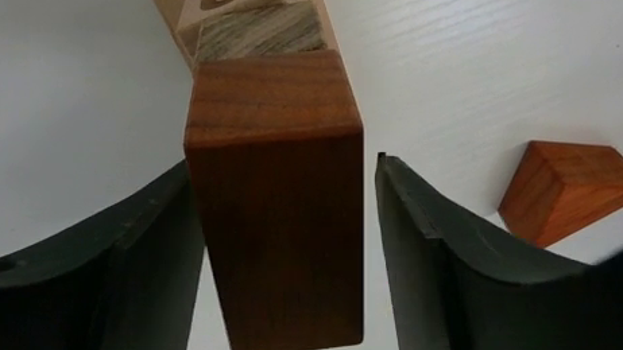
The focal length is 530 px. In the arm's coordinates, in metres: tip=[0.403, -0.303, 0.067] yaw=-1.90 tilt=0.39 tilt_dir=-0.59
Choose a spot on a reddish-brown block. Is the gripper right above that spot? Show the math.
Reddish-brown block: pixel (567, 186)
Going straight down, the gripper lands at: (291, 164)
Error right in the image ≈ 0.108 m
Error up in the image ≈ -0.040 m
Image right, in the arm's axes = (cos(yaw), sin(yaw)) = (cos(-1.90), sin(-1.90)) = (-0.323, -0.946)
Image up, in the arm's axes = (-sin(yaw), cos(yaw)) = (0.946, -0.323)
Move = error right × image right + error up × image up = 0.108 × (-0.323, -0.946) + (-0.040) × (0.946, -0.323) = (-0.073, -0.089) m
New position = tip + move = (0.403, -0.303) + (-0.073, -0.089) = (0.330, -0.392) m
Distance to move = √((-0.073)² + (-0.089)²) = 0.115 m
Lined up (within 0.02 m)? 0.115 ≥ 0.02, so no
